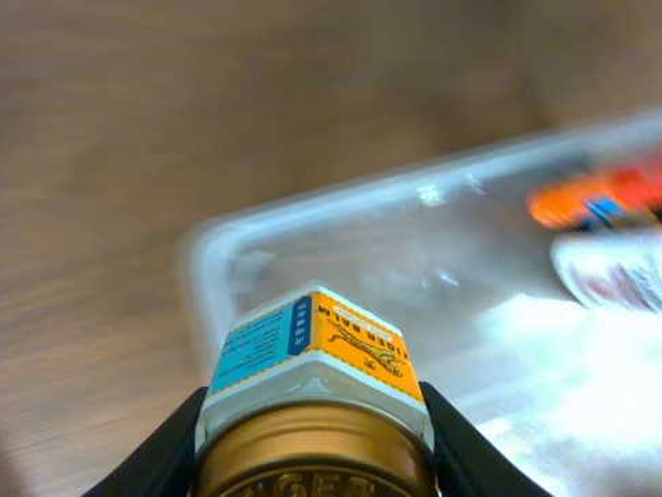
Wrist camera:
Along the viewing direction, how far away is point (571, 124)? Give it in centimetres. 35.7 cm
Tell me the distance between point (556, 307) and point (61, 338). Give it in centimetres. 34.9 cm
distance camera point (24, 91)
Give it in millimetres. 282 mm
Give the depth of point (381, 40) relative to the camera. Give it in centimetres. 33.1 cm
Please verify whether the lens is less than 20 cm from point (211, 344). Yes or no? no
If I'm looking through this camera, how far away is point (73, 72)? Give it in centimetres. 28.8 cm
